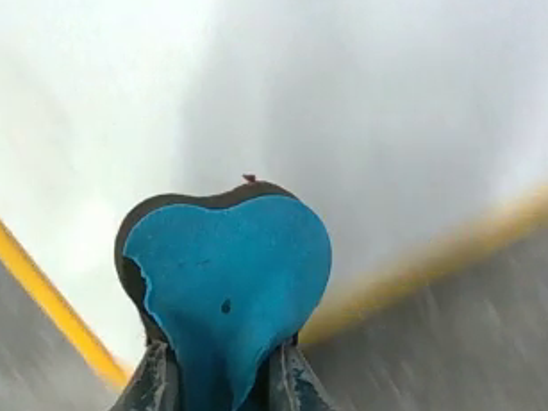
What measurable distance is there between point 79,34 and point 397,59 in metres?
0.071

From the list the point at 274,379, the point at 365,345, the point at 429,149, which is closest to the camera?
the point at 274,379

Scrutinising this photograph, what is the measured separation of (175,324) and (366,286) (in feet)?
0.295

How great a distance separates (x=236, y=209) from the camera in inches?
5.17

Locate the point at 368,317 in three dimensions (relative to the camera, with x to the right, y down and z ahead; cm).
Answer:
(2.8, 3.4, 23.2)

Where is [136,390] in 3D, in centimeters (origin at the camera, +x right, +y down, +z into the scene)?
(-2.1, 2.8, 11.3)

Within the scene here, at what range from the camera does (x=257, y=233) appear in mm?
132

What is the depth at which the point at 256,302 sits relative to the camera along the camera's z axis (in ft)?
0.434

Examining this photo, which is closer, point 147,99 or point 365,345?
point 147,99

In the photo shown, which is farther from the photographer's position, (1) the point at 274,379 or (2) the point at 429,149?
(2) the point at 429,149

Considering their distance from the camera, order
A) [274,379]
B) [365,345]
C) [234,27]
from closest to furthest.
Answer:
[274,379] < [234,27] < [365,345]

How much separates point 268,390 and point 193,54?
8.2 cm

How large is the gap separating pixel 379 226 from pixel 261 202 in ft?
0.246

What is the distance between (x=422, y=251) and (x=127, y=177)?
80mm

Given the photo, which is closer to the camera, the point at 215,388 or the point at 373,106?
the point at 215,388

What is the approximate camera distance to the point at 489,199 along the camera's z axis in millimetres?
204

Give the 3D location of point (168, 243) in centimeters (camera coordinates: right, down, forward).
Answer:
(-1.8, 0.7, 12.9)

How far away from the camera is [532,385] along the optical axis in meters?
0.221

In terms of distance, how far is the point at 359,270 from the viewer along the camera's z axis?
0.206 m

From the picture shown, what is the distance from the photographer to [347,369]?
230 millimetres

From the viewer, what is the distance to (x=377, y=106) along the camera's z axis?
0.611ft

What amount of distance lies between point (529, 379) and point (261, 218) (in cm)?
12.6

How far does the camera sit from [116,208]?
185 mm
